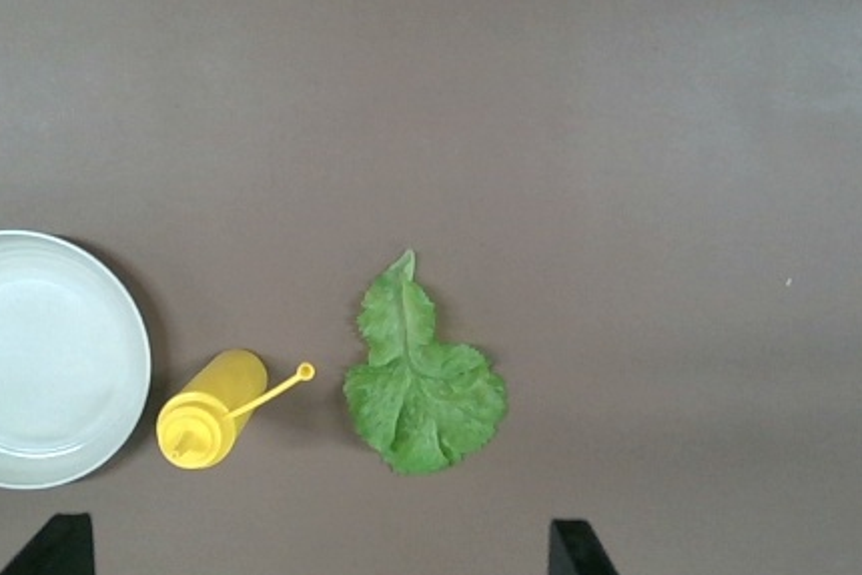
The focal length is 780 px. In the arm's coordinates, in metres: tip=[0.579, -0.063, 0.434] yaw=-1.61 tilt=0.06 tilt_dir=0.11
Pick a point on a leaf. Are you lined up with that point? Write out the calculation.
Leaf: at (425, 397)
Going straight down, the gripper lands at: (365, 300)
Offset right in the image ≈ 0.045 m
Offset up in the image ≈ -0.075 m
Image right, in the arm's axes = (cos(yaw), sin(yaw)) = (cos(-1.61), sin(-1.61)) = (-0.039, -0.999)
Image up, in the arm's axes = (-sin(yaw), cos(yaw)) = (0.999, -0.039)
Move = offset right × image right + offset up × image up = 0.045 × (-0.039, -0.999) + (-0.075) × (0.999, -0.039) = (-0.077, -0.042) m
Goal = tip + move = (0.579, -0.063) + (-0.077, -0.042) = (0.502, -0.105) m
Length of the move = √((-0.077)² + (-0.042)²) = 0.088 m
Lined up (within 0.02 m)? 0.088 ≥ 0.02, so no
